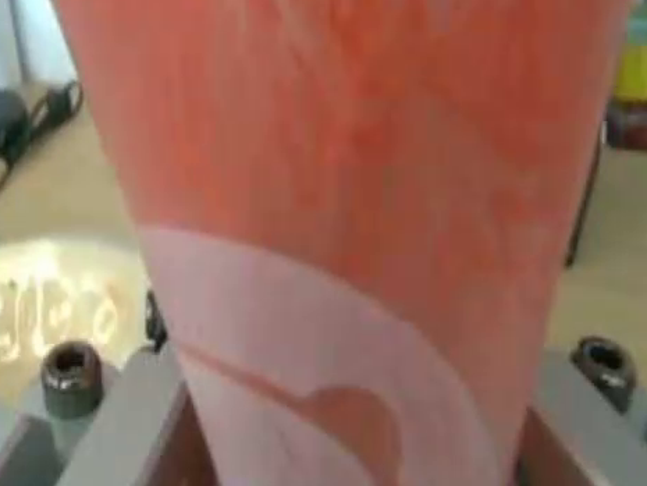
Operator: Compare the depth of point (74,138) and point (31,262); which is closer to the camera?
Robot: point (31,262)
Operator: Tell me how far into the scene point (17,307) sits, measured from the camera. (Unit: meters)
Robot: 0.318
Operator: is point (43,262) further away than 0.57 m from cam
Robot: No.
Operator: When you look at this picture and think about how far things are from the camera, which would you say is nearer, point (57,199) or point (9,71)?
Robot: point (57,199)
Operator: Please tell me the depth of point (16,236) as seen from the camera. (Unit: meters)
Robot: 0.480
